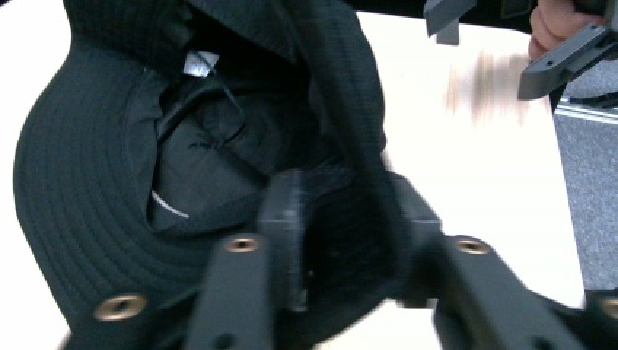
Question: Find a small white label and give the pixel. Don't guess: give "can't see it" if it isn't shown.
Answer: column 198, row 64

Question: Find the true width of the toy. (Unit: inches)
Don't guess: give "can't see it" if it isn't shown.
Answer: can't see it

